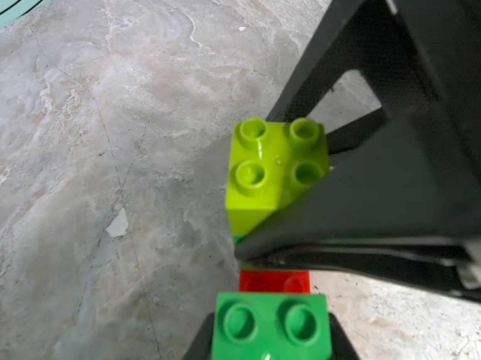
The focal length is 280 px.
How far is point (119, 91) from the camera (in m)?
0.280
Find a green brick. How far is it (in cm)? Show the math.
Pixel: (270, 343)
Endpoints: (212, 349), (331, 349)
Span in the image = 331 - 212 = 119 px
Real span ~ 3.0 cm
Depth = focal length * real span / span in the image = 280 * 3.0 / 119 = 7.1 cm
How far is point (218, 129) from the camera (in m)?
0.252
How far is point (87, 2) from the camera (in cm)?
37.4
